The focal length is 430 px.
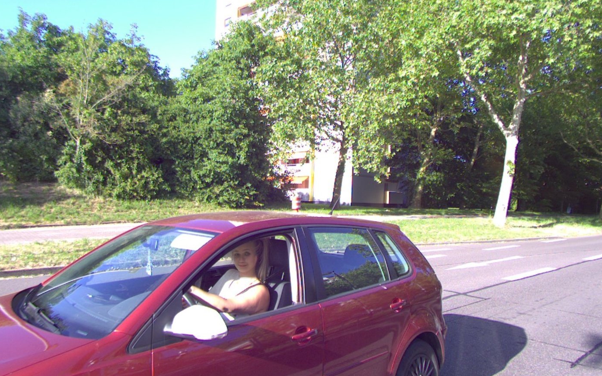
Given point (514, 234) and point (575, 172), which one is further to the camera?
point (575, 172)

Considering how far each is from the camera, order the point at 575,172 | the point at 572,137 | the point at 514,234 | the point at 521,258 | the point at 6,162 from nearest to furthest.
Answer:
the point at 521,258, the point at 6,162, the point at 514,234, the point at 572,137, the point at 575,172

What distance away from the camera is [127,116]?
63.4 feet

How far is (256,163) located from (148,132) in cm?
595

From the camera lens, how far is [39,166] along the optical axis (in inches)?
723

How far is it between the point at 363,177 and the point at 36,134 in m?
34.1

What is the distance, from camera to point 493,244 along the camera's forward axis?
1705 centimetres

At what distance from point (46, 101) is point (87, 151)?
2858 millimetres

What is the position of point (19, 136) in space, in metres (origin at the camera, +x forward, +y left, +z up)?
(18.52, 12.87, 2.28)

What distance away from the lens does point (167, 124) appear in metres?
21.8

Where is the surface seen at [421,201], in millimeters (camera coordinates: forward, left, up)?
(36842, -9911, -1086)

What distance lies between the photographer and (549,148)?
45938mm

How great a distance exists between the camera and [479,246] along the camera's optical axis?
1604 cm

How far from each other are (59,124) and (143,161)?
4075 mm

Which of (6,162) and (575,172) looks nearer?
(6,162)

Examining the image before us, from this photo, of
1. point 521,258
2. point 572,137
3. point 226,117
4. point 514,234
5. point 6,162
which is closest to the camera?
point 521,258

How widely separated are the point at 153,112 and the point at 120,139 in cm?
265

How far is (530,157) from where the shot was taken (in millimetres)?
44516

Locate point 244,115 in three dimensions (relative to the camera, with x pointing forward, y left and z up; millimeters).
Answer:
(23360, 3142, 3800)

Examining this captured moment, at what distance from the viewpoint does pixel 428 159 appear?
3684 centimetres

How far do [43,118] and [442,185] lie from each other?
32.3m

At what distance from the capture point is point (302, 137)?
21.7 metres

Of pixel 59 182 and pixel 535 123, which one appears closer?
pixel 59 182
